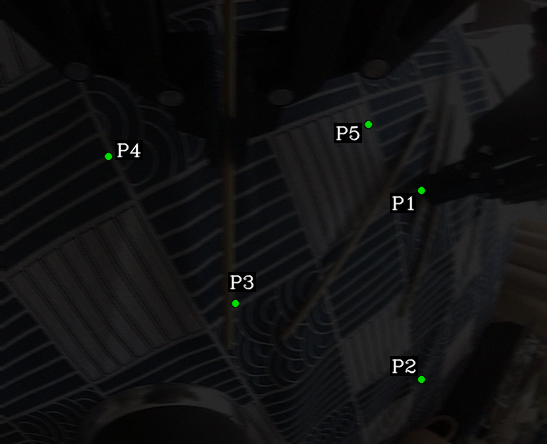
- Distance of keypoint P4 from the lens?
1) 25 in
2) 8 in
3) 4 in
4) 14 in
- 3
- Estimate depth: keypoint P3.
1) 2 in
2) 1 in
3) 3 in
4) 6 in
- 4
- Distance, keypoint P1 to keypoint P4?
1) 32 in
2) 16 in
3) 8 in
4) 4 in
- 3
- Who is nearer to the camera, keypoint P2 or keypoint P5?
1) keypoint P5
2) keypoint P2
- 1
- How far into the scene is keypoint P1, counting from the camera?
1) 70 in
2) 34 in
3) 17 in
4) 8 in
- 4
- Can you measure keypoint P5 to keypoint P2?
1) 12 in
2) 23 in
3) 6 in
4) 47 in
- 1
